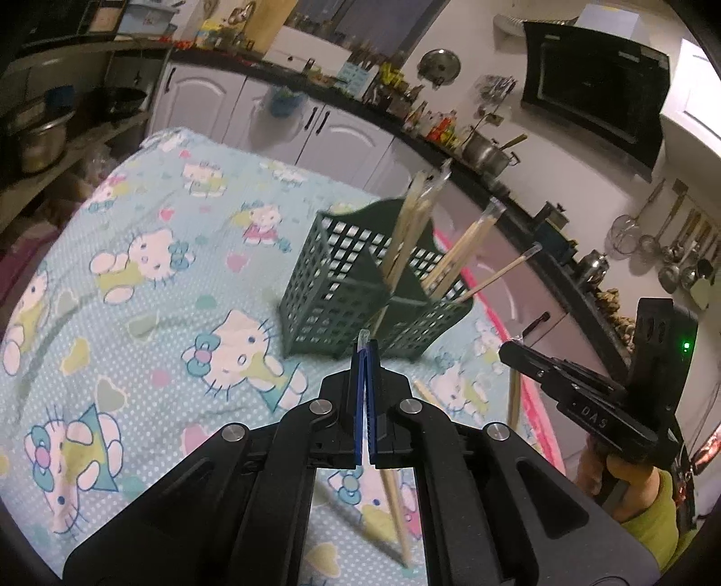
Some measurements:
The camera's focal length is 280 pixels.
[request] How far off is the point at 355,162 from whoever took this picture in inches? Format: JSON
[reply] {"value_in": 54.3}
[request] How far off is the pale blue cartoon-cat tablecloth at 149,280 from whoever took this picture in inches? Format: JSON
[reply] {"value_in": 8.9}
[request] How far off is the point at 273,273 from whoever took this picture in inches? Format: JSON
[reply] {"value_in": 13.0}
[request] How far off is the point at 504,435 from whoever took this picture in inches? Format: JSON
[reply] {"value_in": 2.4}
